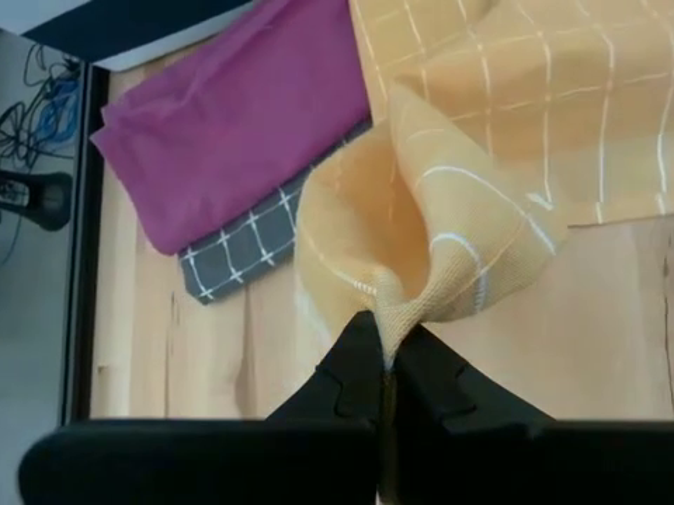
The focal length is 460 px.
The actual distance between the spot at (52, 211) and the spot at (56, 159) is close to 0.224 meters.
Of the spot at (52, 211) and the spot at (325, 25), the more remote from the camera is the spot at (52, 211).
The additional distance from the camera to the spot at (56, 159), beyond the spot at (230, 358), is 1.505 meters.
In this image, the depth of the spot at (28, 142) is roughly 1.969 meters.
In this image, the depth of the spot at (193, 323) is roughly 0.388 meters.
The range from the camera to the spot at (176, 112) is 0.368 meters.
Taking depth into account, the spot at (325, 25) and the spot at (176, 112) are 0.137 meters apart.
